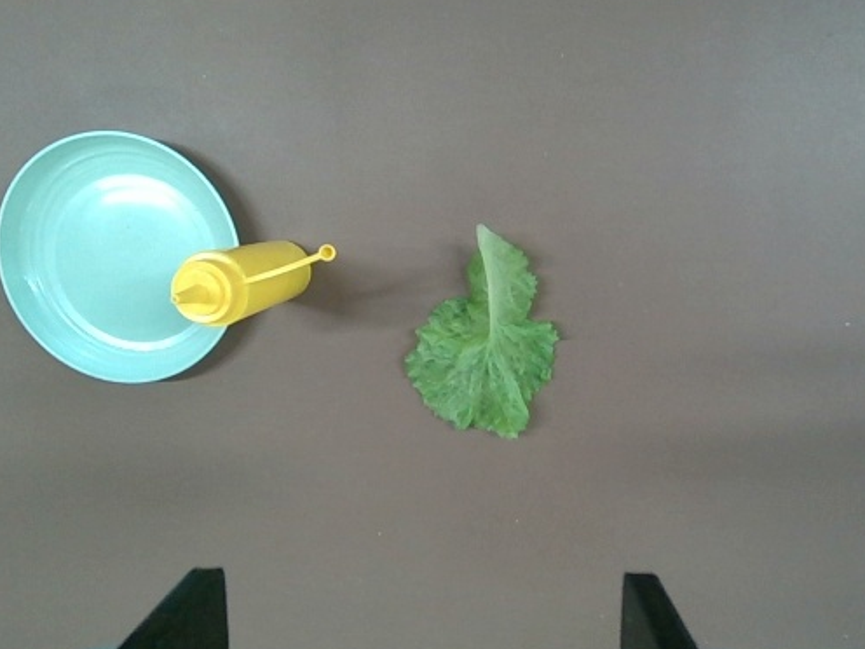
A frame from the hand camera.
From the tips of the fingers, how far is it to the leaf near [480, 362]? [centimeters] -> roughly 38.8 centimeters
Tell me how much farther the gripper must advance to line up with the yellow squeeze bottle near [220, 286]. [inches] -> roughly 9.8 inches
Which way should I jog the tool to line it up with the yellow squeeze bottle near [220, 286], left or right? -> left
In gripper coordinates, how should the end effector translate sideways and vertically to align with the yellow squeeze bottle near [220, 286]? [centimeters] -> 13.9 centimeters left / 6.5 centimeters up
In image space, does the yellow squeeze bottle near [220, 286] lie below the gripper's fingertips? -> no
